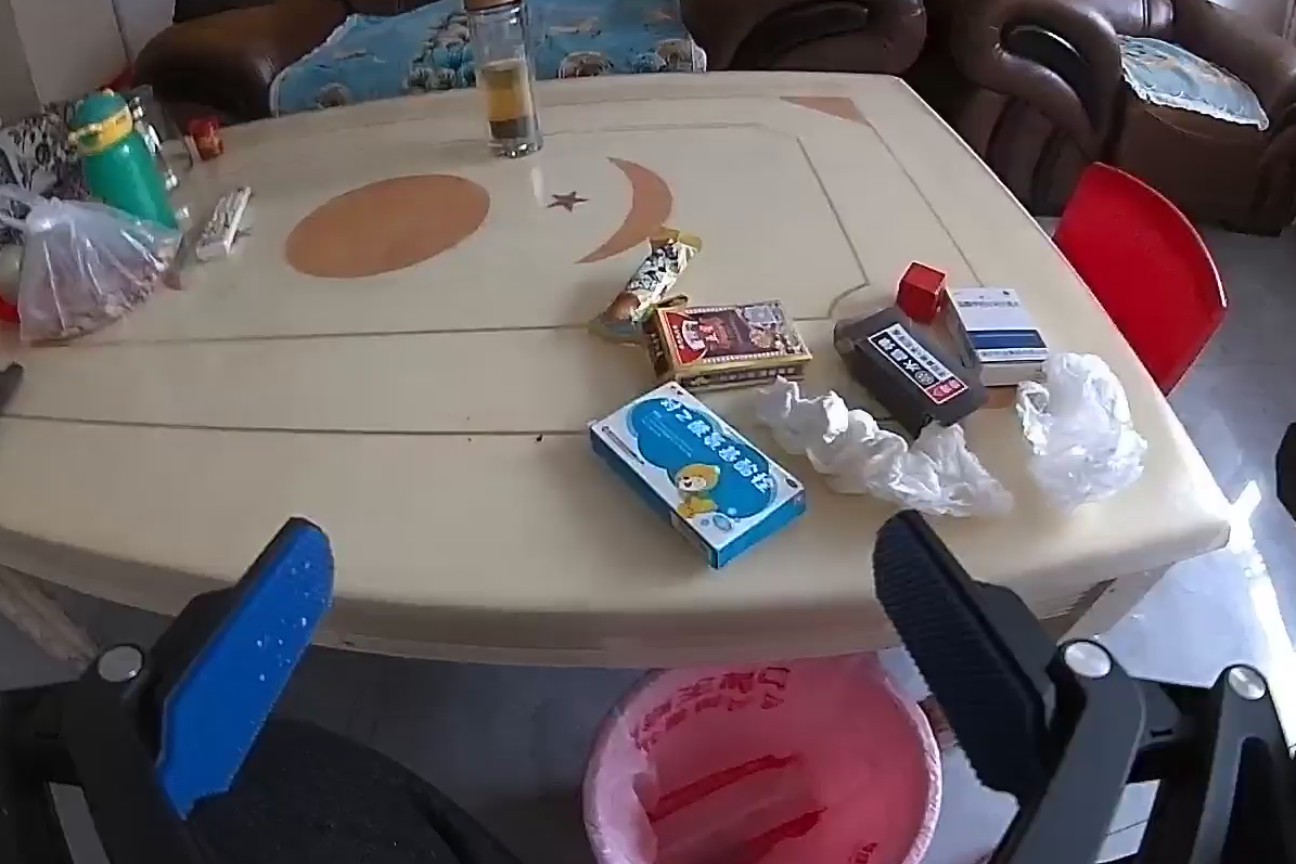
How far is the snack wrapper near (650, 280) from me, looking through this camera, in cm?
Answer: 46.4 cm
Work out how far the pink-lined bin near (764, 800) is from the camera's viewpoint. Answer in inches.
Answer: 22.1 in
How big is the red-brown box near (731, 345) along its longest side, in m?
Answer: 0.099 m
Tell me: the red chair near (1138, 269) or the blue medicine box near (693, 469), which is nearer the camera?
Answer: the blue medicine box
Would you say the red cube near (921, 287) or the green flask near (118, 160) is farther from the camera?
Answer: the green flask
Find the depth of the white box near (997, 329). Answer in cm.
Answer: 40.2 cm
